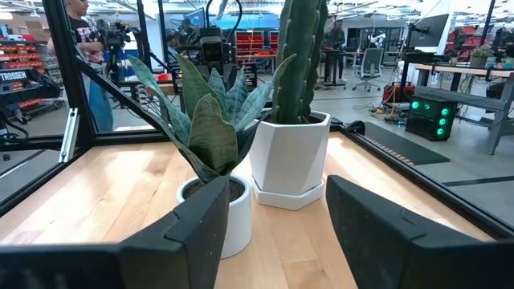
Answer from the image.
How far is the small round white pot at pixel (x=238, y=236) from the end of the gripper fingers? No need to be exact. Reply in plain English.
About 23 cm.
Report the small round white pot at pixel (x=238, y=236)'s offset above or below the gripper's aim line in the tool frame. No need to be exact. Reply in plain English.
Go 16 cm down.
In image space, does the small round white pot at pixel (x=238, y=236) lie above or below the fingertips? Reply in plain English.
The small round white pot at pixel (x=238, y=236) appears below the fingertips in the photo.
